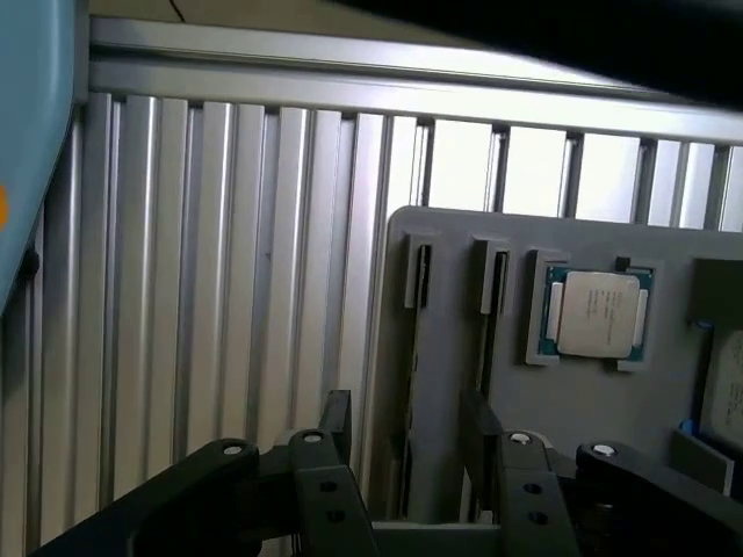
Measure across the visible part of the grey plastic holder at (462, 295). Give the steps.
Real size ≈ 17.1 cm
Opposite edges: (377, 360), (693, 387)
Size in pixels = √((693 - 377)² + (387 - 360)²) = 317 px
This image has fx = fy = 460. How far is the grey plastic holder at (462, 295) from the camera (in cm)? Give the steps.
Depth = focal length · real size / size in pixels = 460 · 17.1 / 317 = 24.8 cm
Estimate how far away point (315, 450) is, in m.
0.099
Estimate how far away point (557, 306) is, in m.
0.227
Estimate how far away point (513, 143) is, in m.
0.243
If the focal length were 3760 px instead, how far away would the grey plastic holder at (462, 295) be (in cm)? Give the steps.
Depth = focal length · real size / size in pixels = 3760 · 17.1 / 317 = 202.8 cm
